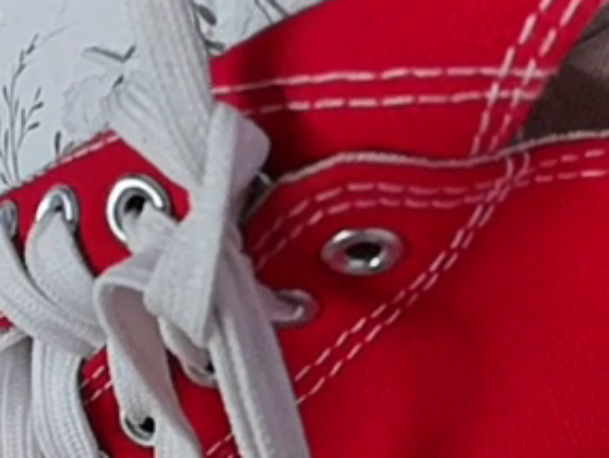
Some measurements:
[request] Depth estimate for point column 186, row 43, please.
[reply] I'd say 7.3 centimeters.
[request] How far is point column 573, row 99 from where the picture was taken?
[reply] I'd estimate 8.2 centimeters.
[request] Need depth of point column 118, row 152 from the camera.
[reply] The depth is 9.3 centimeters.
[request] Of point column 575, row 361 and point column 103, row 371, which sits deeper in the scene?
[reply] Point column 103, row 371.
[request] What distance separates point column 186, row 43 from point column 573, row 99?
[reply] About 4.5 centimeters, straight-line.
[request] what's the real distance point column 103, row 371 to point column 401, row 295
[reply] That's roughly 4.7 centimeters.
